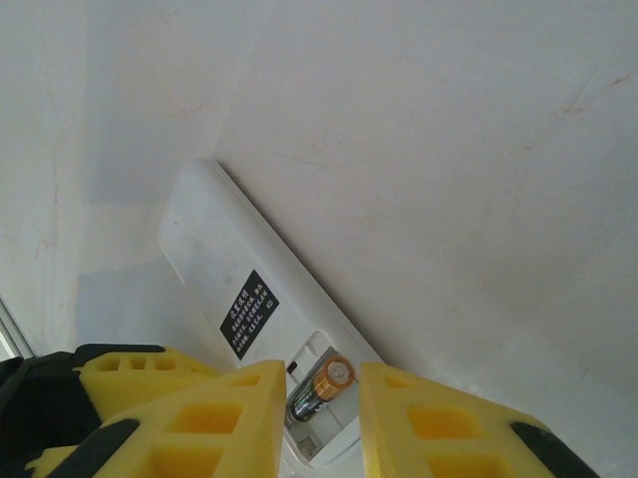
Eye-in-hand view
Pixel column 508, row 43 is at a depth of 10.0 centimeters.
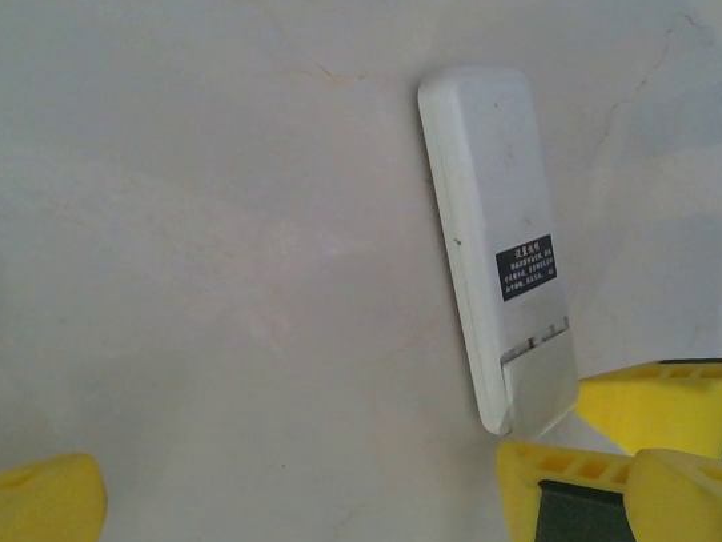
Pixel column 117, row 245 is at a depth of 12.0 centimeters.
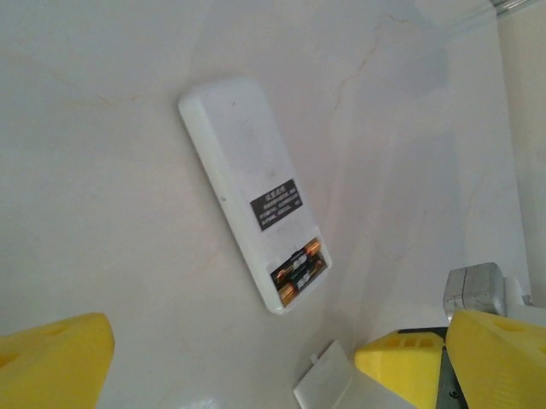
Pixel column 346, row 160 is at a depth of 26.8 centimeters.
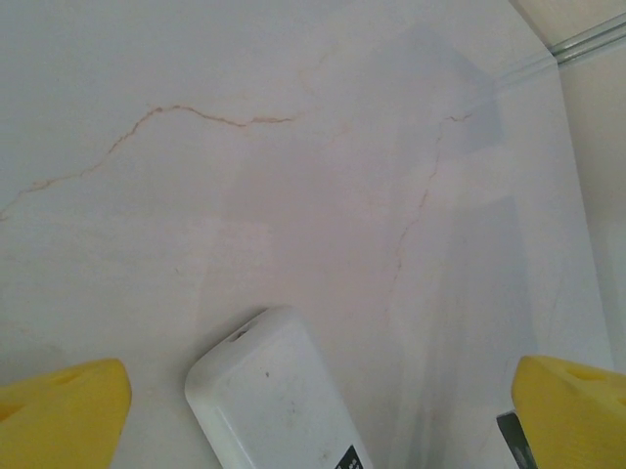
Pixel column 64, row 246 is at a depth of 11.5 centimeters.
